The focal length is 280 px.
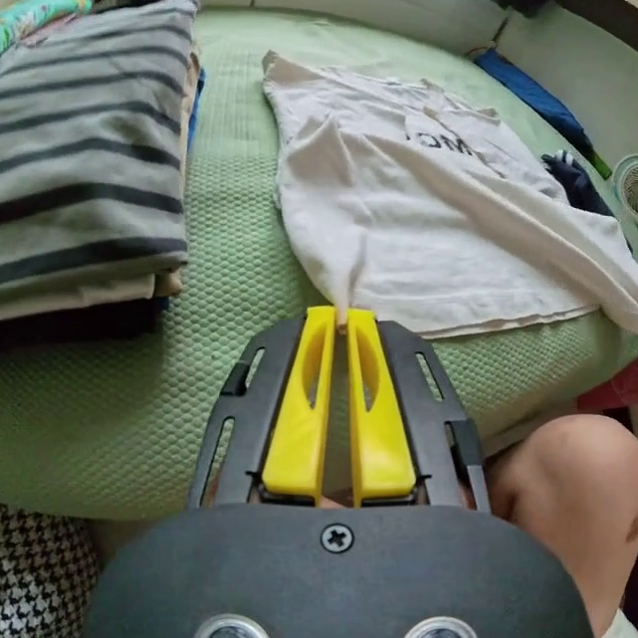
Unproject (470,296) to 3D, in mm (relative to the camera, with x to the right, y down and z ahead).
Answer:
(153, -24, 259)

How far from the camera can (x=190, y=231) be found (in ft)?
0.80

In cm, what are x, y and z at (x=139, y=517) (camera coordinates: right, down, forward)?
(-16.2, 17.0, 18.0)

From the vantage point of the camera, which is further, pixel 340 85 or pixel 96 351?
pixel 340 85

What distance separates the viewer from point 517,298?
0.880ft

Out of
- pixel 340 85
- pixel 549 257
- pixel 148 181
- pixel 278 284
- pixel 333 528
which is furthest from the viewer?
pixel 340 85

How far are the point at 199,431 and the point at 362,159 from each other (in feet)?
1.08

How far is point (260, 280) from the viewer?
0.24 m

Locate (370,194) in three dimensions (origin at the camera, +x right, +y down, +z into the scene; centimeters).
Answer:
(5.7, -14.1, 29.6)

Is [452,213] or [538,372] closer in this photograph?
[538,372]

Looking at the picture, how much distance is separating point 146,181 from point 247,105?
27.0 centimetres

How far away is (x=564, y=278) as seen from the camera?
0.30 metres

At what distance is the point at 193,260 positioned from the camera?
0.769 feet

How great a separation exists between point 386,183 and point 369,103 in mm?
220

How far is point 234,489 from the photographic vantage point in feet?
0.20

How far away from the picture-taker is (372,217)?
0.28 m

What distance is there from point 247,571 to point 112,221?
18.5 cm

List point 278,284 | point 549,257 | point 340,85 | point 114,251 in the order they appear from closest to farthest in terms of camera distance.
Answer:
point 114,251 < point 278,284 < point 549,257 < point 340,85

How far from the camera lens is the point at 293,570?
41 mm

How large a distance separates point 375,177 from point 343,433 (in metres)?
0.28

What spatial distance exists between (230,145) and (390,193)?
0.20 meters

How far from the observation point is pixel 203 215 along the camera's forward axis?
0.824ft

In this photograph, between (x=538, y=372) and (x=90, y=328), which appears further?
(x=538, y=372)
